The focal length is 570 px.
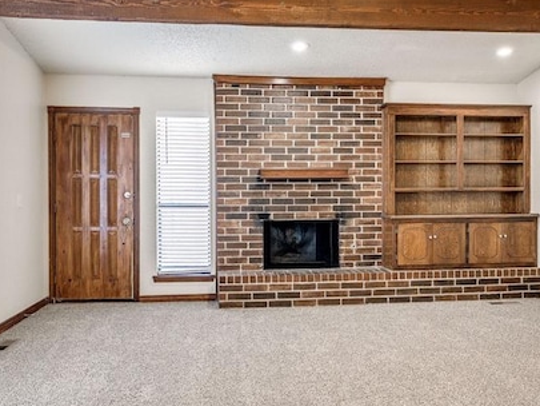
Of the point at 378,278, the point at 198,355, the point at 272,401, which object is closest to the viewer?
the point at 272,401

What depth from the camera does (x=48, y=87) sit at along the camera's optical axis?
20.7 feet

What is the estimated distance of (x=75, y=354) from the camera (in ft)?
13.2

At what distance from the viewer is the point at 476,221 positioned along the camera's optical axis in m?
6.05

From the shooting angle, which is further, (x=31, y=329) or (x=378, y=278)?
(x=378, y=278)

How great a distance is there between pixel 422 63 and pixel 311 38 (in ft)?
4.41

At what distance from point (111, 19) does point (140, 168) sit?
2.17 metres

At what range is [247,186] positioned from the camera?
6.24 metres

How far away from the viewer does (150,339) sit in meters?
4.41

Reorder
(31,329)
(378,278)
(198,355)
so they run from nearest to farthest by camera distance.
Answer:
1. (198,355)
2. (31,329)
3. (378,278)

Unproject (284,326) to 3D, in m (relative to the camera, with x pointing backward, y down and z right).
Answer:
(-4.72, 1.04, 0.13)

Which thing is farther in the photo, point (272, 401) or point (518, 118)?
point (518, 118)

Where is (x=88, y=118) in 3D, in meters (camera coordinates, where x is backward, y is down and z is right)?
(-6.32, -0.89, -1.91)

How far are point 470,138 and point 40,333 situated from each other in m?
4.84

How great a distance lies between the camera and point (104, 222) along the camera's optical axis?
20.7 ft

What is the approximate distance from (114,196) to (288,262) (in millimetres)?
2008

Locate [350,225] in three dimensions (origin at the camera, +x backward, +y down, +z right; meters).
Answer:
(-6.30, 0.25, 0.90)

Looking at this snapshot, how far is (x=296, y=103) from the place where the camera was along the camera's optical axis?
20.7ft

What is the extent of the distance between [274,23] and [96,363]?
2757 millimetres

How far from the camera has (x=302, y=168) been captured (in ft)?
20.3

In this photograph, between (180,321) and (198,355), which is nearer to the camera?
(198,355)

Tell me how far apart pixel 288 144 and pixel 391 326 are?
2.49 m

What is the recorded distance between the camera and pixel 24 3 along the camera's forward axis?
4316 mm
